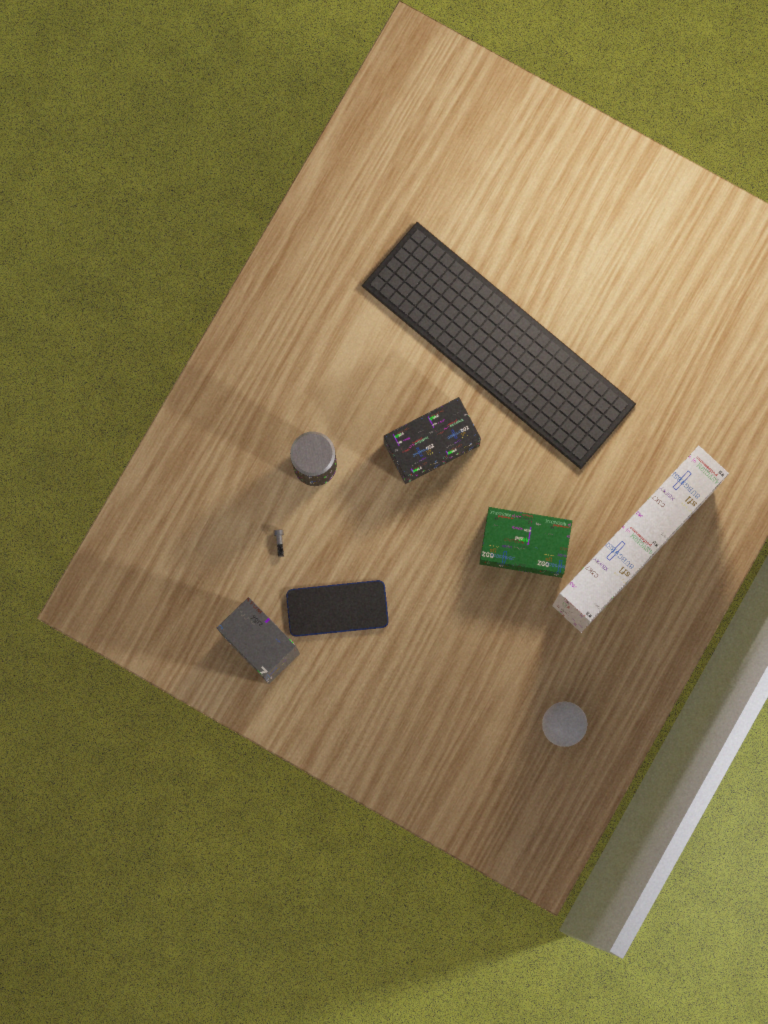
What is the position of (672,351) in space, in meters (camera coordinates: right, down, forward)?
(0.437, -0.243, 4.278)

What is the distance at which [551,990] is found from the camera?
4.990 meters

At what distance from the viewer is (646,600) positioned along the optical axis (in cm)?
423.1

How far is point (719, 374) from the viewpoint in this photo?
168.24 inches

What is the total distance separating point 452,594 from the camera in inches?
166.69

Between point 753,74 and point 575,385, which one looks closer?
point 575,385

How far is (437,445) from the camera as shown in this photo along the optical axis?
418.2 cm

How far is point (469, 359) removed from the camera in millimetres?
4264

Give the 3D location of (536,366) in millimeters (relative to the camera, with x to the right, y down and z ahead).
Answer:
(230, -220, 4259)

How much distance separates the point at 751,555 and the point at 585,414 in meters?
0.327

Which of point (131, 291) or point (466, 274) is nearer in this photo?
point (466, 274)

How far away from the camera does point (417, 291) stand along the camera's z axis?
4.277 metres

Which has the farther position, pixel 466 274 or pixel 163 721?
pixel 163 721

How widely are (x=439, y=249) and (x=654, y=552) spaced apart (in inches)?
23.55

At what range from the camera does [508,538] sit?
418.0 cm

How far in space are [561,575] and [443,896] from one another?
1.012 metres

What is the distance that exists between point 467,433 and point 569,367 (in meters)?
0.201
